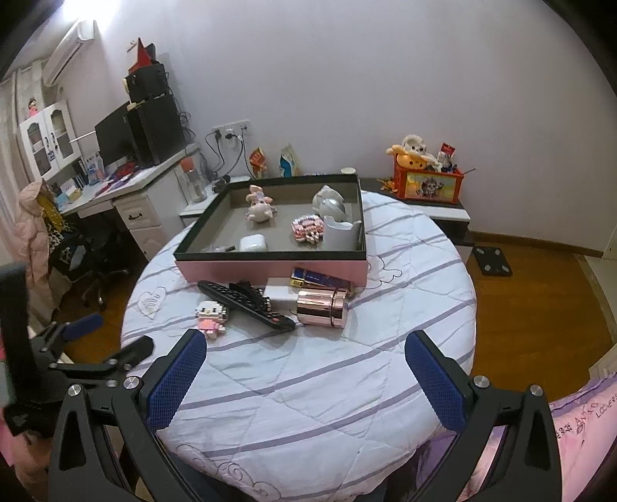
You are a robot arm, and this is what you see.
(1) Is distance camera to the surface at (352, 123) smaller than 50 centimeters?
Solution: No.
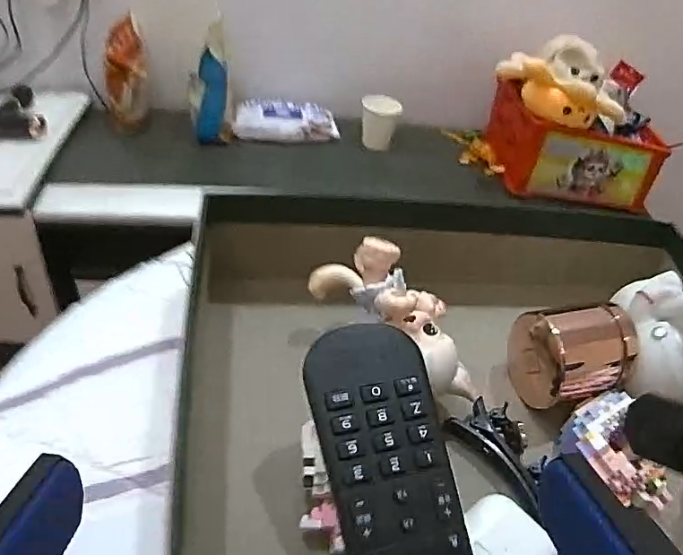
(2) Is distance camera to the surface at (496, 420) smaller than 30 centimeters?
Solution: Yes.
